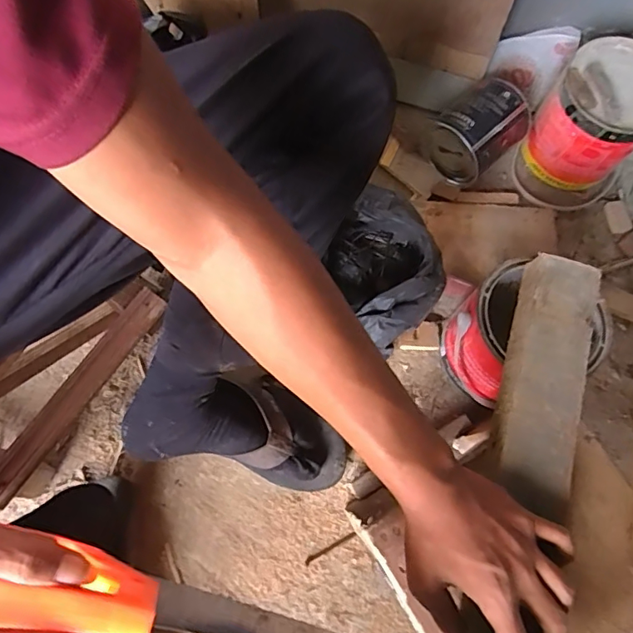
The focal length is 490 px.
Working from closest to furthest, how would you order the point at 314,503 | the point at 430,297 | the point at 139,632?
the point at 139,632 → the point at 430,297 → the point at 314,503

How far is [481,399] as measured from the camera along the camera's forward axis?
2.090 feet

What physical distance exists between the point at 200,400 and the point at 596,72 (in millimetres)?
662

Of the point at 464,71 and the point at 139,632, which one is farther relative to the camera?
the point at 464,71

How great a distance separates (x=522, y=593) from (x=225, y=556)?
14.84 inches

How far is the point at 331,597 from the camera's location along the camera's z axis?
0.596 meters

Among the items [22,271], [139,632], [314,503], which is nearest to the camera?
[139,632]

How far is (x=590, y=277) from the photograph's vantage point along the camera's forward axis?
1.467ft

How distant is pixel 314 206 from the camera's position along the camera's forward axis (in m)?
0.411

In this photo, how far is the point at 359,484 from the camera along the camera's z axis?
1.970 feet

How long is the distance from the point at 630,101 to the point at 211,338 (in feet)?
2.115

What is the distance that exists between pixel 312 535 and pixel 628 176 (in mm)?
736

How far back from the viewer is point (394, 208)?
1.943 ft

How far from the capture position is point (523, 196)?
762 mm

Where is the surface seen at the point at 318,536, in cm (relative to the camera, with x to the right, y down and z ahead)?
(0.3, 27.0, 61.6)

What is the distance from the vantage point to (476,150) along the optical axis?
684mm

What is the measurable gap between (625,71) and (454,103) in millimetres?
232

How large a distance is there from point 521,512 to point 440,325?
1.146ft

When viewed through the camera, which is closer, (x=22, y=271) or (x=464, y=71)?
(x=22, y=271)

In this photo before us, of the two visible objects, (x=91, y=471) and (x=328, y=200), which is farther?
(x=91, y=471)

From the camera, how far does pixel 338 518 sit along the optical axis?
24.61 inches

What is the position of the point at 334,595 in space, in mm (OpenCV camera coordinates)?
(22, 331, 597)

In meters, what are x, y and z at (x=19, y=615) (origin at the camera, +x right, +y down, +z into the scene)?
(-0.152, 0.153, 0.261)
